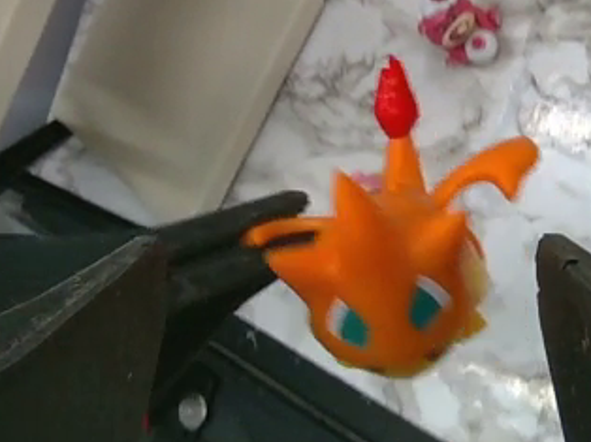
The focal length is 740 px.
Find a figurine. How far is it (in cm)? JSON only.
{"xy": [463, 27], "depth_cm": 47.9}
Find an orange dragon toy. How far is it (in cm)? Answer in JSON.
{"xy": [388, 281], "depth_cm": 14.0}
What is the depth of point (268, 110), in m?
0.609
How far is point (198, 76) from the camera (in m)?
0.635
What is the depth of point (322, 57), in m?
0.593
